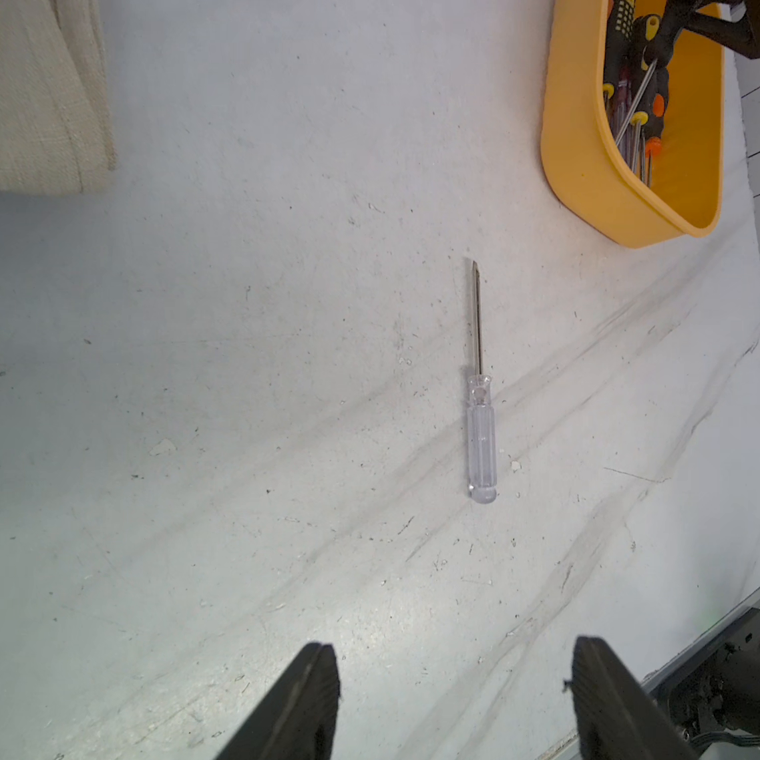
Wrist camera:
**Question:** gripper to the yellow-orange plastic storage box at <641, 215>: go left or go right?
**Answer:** Right.

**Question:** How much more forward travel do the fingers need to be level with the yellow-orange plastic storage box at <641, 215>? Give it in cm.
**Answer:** 29.1 cm.

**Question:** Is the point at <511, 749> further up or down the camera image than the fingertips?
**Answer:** Down.

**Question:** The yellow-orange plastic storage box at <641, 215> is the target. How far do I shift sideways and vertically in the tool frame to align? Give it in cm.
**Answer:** Right by 14.9 cm; up by 5.3 cm.

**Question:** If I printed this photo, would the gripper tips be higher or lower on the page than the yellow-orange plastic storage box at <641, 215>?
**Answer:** Lower.

